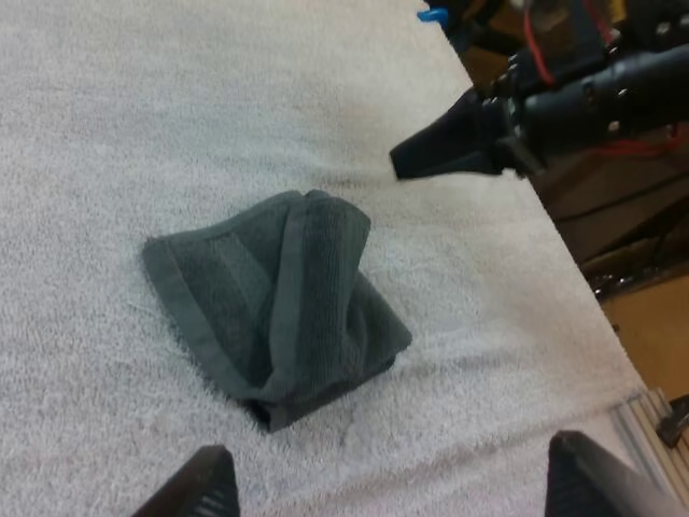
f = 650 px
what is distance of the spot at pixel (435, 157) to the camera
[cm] around 38.5 centimeters
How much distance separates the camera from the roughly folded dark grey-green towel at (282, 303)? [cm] around 35.7 centimeters
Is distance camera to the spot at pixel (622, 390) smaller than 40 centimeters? no
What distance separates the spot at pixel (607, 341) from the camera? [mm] around 557 millimeters
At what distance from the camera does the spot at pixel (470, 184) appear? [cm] around 54.7 centimeters
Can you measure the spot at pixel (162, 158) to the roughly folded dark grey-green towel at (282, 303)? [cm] around 11.0 centimeters
